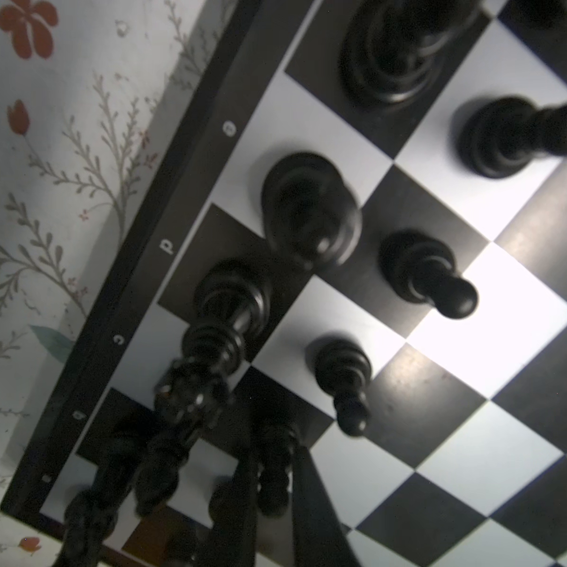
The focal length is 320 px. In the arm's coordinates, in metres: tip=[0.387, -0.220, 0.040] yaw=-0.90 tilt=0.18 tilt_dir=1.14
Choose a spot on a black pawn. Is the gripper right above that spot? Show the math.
Black pawn: pixel (273, 467)
Spot straight below the gripper: (270, 468)
Error right in the picture ≈ 0.001 m
Error up in the picture ≈ 0.004 m
Picture right, in the arm's axes = (cos(yaw), sin(yaw)) = (cos(-0.90), sin(-0.90)) = (0.622, -0.783)
Picture up, in the arm's axes = (-sin(yaw), cos(yaw)) = (0.783, 0.622)
Move = error right · picture right + error up · picture up = 0.001 · (0.622, -0.783) + 0.004 · (0.783, 0.622) = (0.004, 0.002) m
New position = tip + move = (0.387, -0.220) + (0.004, 0.002) = (0.391, -0.218) m
Length of the move = √(0.004² + 0.002²) = 0.004 m
Lined up (within 0.02 m)? 0.004 < 0.02, so yes
